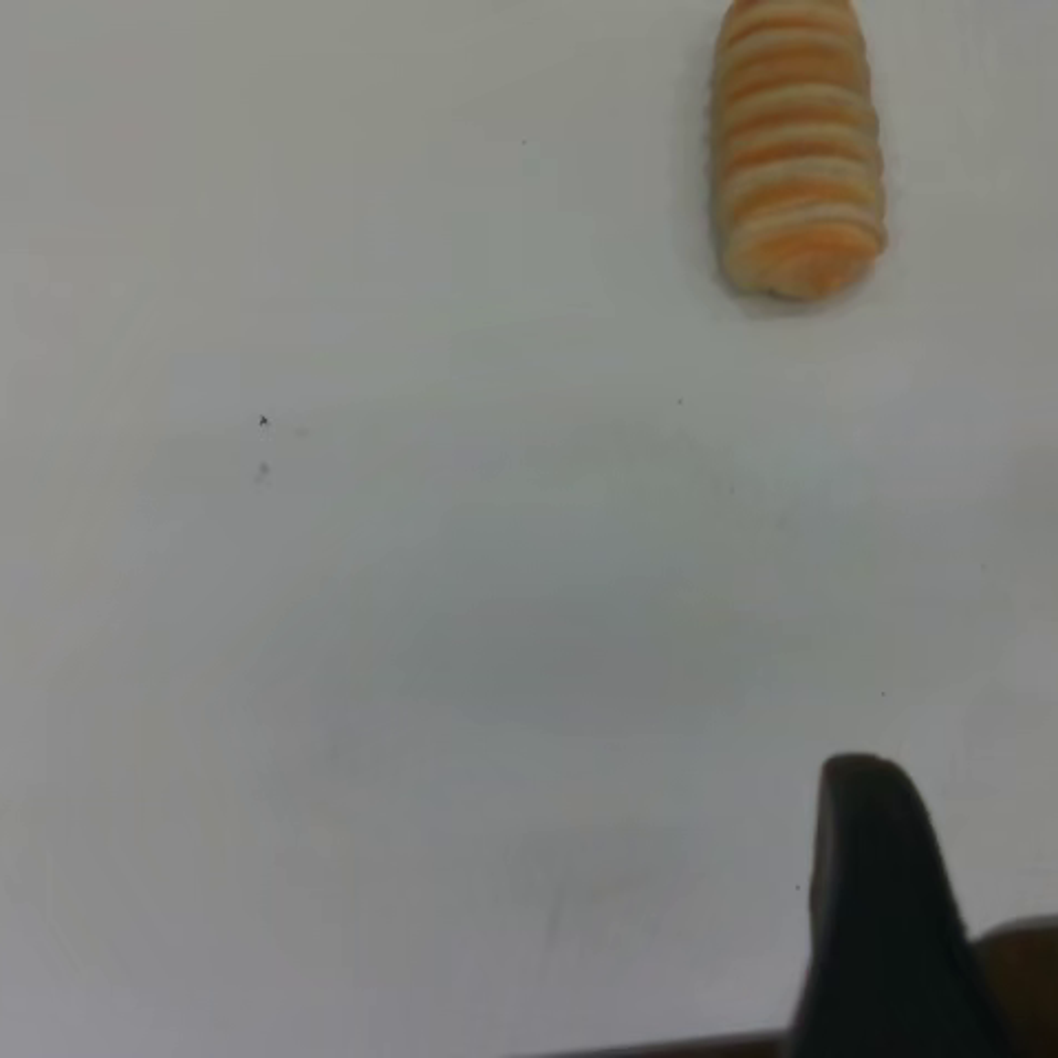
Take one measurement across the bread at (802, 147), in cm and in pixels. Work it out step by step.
Actual size ≈ 6.1 cm
Edges: (714, 152), (875, 144)
Size in the image = √((875 - 714)² + (152 - 144)²) = 161 px
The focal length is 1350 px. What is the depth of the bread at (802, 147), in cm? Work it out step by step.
Depth = focal length · actual size / size in the image = 1350 · 6.1 / 161 = 51.1 cm
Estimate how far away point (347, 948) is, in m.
0.414
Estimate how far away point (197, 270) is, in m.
0.527
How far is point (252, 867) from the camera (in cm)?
42.5
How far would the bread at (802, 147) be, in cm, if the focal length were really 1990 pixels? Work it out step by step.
Depth = focal length · actual size / size in the image = 1990 · 6.1 / 161 = 75.4 cm
